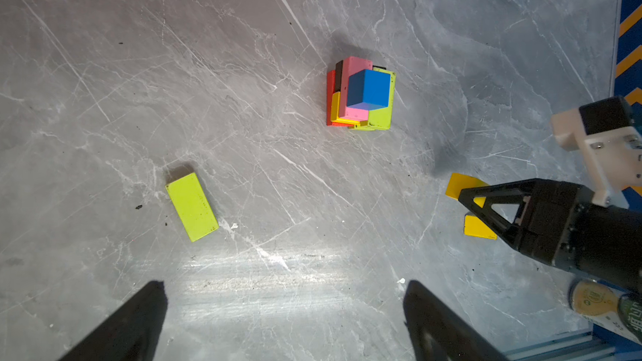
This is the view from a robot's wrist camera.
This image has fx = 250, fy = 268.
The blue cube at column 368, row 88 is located 19.4 cm from the end effector's fingertips.
